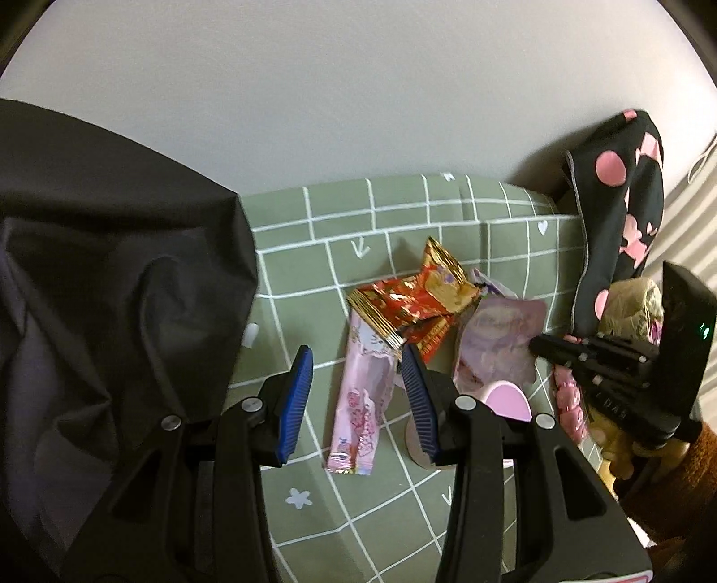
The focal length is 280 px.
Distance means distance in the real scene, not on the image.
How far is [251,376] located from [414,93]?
19.8cm

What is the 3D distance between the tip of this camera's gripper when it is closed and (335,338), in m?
0.04

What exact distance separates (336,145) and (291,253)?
0.260 ft

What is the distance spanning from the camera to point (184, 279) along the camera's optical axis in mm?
139

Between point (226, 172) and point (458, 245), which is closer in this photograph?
point (226, 172)

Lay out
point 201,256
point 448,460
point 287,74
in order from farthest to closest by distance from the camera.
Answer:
1. point 201,256
2. point 287,74
3. point 448,460

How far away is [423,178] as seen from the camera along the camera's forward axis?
0.664 feet

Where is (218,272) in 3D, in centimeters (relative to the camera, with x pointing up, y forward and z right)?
(0.9, 14.9, -8.1)

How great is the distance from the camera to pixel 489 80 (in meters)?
0.14

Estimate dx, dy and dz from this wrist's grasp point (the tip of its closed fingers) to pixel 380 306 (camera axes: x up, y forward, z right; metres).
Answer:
(0.023, 0.047, 0.017)

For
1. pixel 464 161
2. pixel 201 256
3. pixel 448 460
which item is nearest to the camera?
pixel 448 460

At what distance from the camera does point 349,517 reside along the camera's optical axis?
118 mm

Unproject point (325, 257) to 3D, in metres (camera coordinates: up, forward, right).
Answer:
(0.021, 0.192, -0.020)

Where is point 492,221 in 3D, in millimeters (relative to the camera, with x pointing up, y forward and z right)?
(57, 213, 119)

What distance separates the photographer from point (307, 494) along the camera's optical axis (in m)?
0.12

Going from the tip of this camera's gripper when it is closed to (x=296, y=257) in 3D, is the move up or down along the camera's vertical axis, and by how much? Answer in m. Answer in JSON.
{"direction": "up", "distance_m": 0.055}

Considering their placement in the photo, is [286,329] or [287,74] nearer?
[287,74]

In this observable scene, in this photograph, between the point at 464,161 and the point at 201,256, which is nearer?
the point at 201,256

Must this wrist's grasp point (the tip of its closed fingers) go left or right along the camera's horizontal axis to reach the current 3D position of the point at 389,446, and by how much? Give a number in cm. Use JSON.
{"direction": "right", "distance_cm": 2.2}

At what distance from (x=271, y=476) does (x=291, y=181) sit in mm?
185

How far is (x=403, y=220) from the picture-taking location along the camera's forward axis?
0.20m

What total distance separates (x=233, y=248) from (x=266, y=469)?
0.13 meters

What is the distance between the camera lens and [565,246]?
230mm

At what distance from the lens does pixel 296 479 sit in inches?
4.79

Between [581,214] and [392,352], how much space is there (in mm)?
247

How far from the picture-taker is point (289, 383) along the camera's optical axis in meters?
0.09

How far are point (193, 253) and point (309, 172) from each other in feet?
0.31
